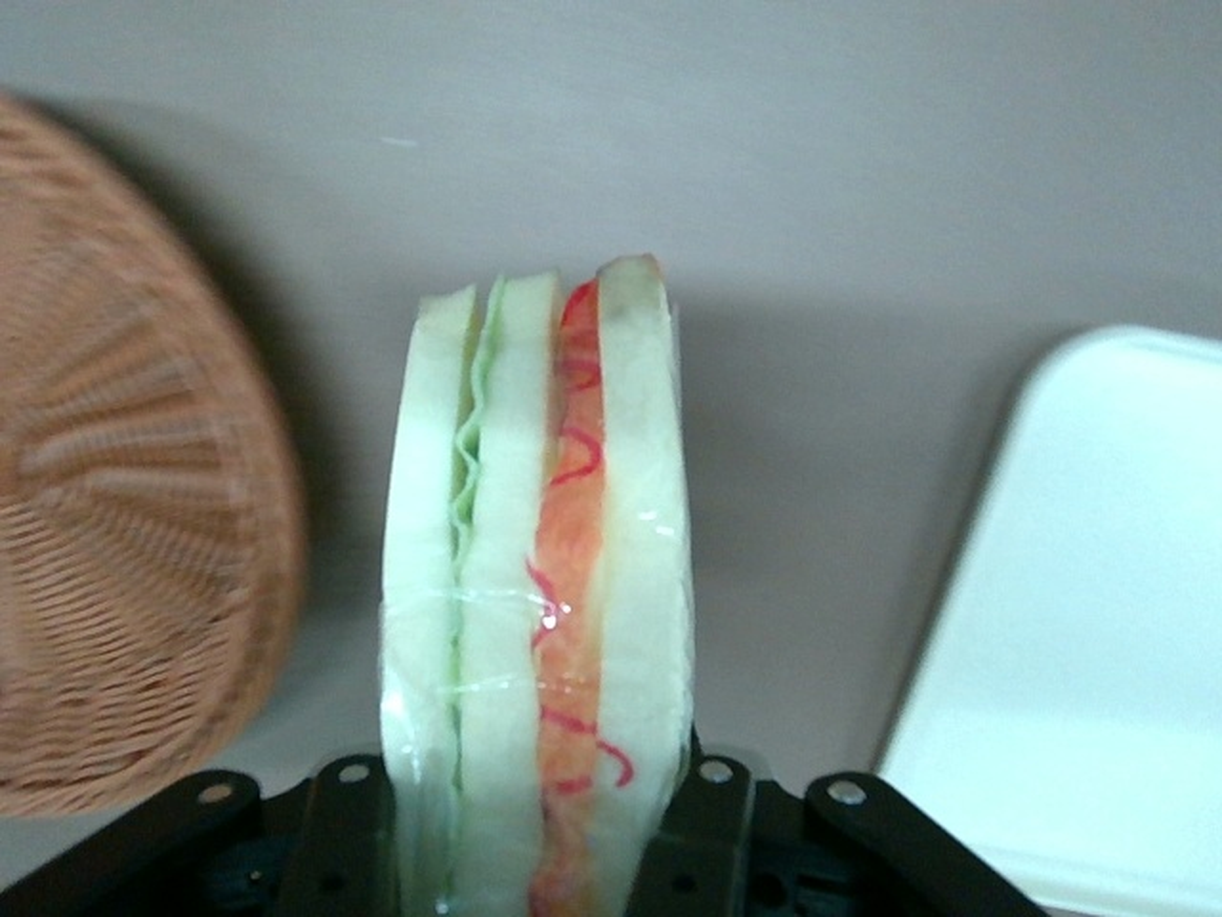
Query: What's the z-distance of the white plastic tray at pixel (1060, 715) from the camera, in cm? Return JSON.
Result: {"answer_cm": 32.6}
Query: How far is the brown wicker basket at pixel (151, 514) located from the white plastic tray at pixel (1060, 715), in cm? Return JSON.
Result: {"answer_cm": 40.1}
